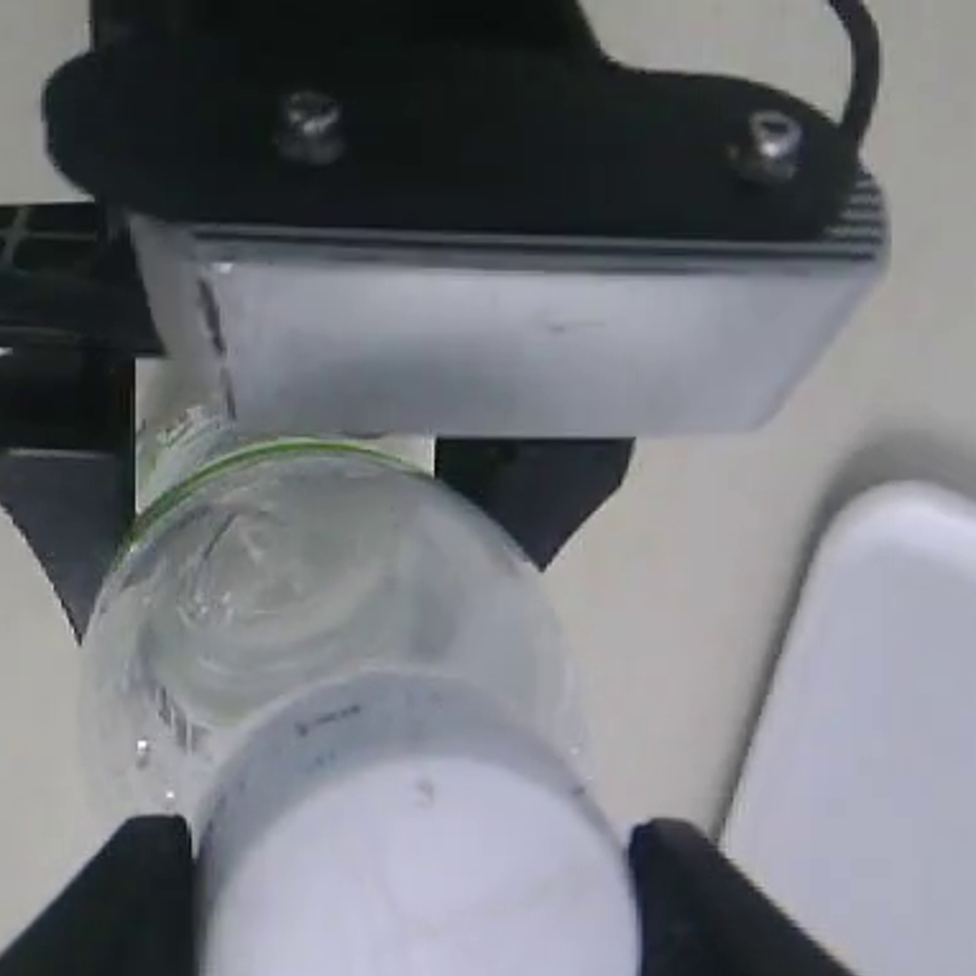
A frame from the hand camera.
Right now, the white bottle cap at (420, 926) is 1.3 centimeters from the gripper tips.
